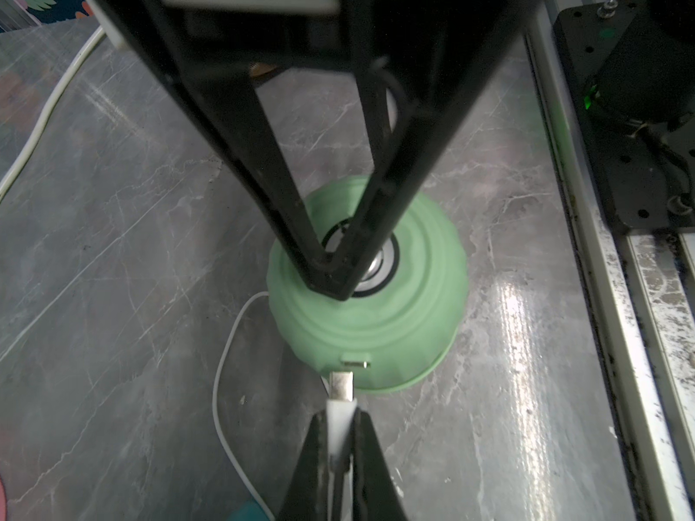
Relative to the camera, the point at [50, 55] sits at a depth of 41.0 centimetres.
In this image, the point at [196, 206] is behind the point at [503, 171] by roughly 4.1 centimetres.
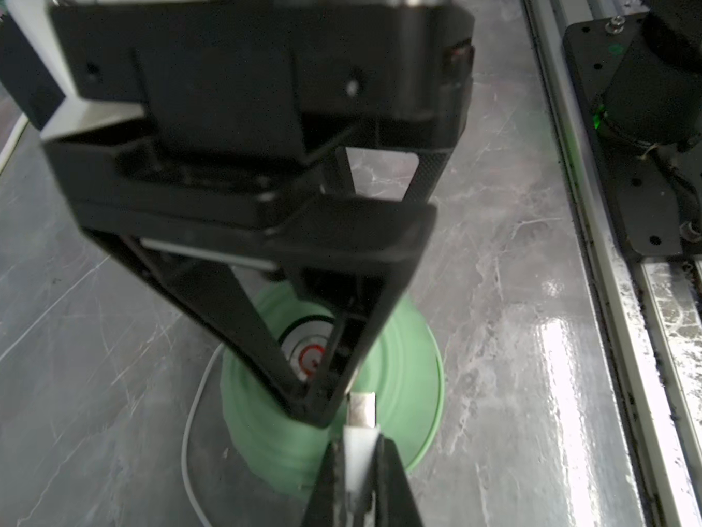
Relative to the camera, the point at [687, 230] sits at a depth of 19.6 centimetres.
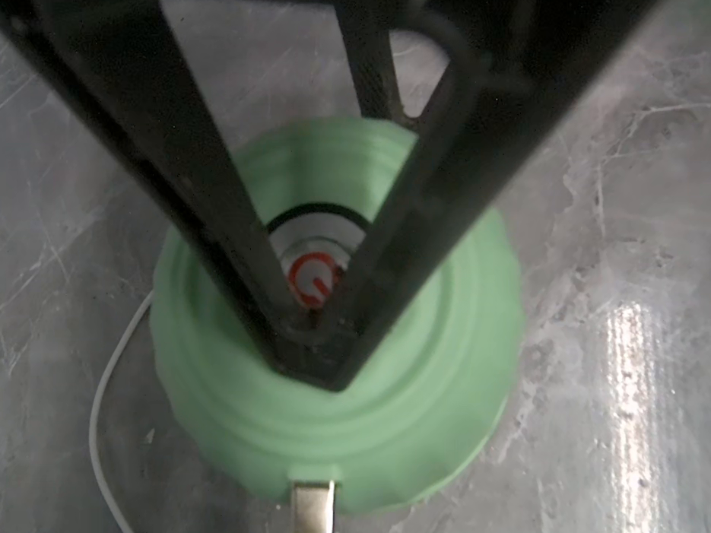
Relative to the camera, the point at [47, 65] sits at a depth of 6.0 centimetres.
